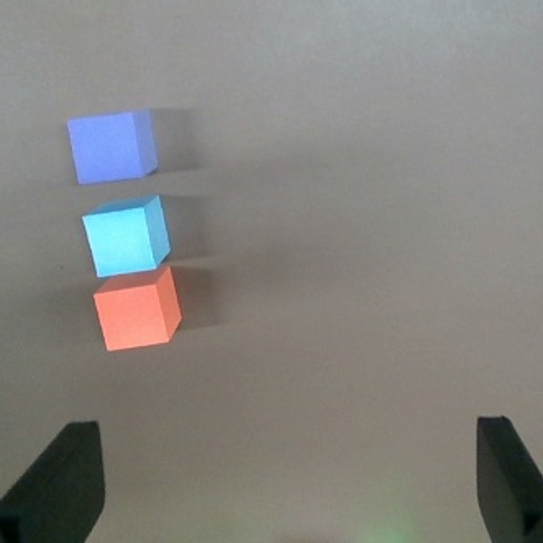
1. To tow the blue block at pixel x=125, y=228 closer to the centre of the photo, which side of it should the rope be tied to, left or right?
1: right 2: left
1
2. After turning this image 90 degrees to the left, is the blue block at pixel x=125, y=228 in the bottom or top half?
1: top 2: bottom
2
